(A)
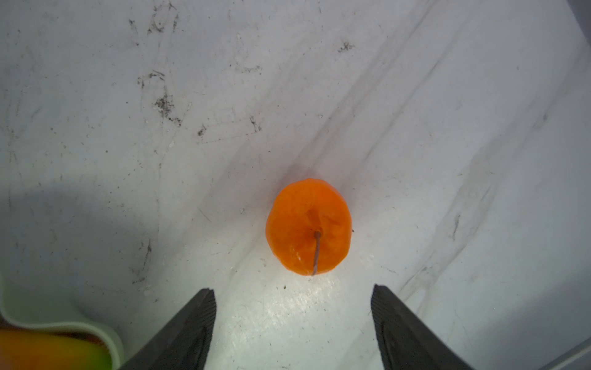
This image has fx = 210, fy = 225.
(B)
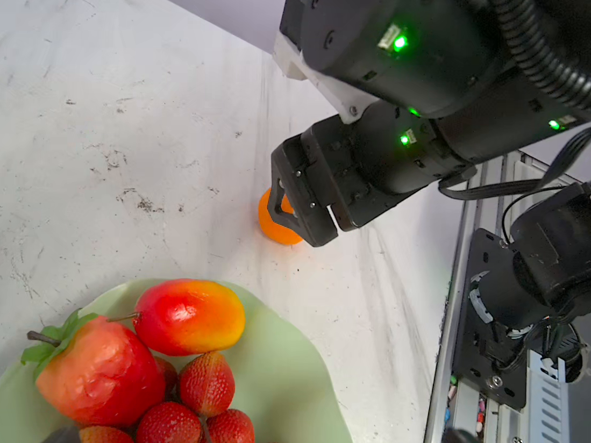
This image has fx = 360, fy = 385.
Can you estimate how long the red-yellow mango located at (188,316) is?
Approximately 2.9 inches
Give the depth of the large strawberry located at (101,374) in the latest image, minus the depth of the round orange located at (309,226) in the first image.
3.0 inches
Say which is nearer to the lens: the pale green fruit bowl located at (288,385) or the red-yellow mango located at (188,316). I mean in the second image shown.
The red-yellow mango
